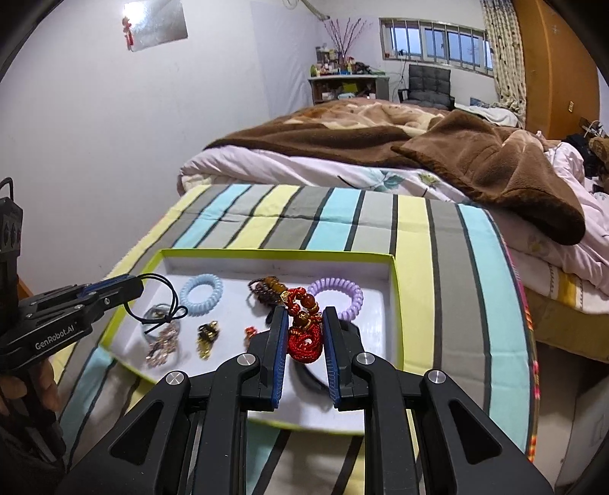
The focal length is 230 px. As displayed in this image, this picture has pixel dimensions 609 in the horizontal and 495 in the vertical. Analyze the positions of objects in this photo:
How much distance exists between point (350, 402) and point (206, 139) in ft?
5.293

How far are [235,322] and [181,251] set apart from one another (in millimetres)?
119

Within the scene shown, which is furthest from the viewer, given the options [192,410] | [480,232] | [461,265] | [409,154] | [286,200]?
[409,154]

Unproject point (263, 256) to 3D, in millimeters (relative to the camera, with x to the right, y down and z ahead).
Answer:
(-41, 1, 238)

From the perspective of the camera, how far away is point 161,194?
3.853ft

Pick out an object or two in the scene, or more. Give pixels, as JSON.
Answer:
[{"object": "light-blue spiral tie", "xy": [202, 289]}, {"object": "black cord hair tie", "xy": [160, 301]}, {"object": "red knotted cord bracelet", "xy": [305, 335]}, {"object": "purple spiral tie", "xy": [337, 297]}]

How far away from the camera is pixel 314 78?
1.889 m

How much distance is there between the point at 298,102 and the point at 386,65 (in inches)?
42.44

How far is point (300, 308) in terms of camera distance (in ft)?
0.419

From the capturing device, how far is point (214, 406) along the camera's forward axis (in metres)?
0.054

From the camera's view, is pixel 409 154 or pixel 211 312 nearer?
pixel 211 312

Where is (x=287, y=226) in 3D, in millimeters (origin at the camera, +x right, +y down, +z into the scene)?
(-20, -39, 310)

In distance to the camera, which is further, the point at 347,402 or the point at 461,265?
the point at 461,265

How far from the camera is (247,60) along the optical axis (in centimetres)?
127.3

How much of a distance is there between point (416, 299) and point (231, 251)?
19.7 centimetres

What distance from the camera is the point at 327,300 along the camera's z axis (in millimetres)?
217

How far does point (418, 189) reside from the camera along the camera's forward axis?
42.6cm

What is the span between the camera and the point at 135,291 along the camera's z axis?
0.511 ft
